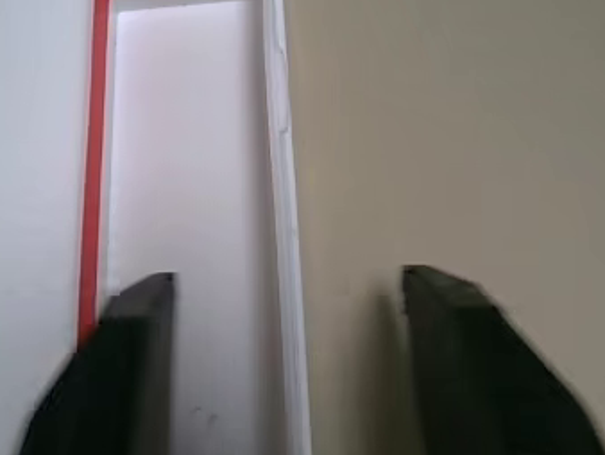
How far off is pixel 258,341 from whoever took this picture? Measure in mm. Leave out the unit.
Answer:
131
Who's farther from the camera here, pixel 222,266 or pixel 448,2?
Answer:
pixel 448,2
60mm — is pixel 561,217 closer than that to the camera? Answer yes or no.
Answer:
No.
